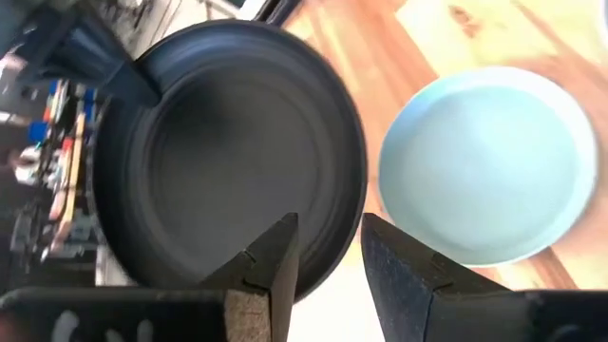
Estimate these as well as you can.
From the camera, how far is the point at column 589, row 251 in inches? Answer in JSON.
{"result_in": 9.0}

From the camera, how far is the point at column 27, row 265 in inches? Answer in JSON.
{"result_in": 132.4}

From the camera, how far is the point at column 216, row 209 in inches? Answer in JSON.
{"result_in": 8.6}

From the camera, how far is the point at column 585, row 91 in inches? Answer in JSON.
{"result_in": 9.7}

From the camera, how far is the point at column 113, row 48 in inches? Answer in JSON.
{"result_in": 7.5}

From the camera, how far is the point at column 55, row 207 in inches? Answer in JSON.
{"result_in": 118.0}

Along the viewing direction, how far away is the point at column 399, row 18 in inches? Answer in JSON.
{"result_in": 15.6}

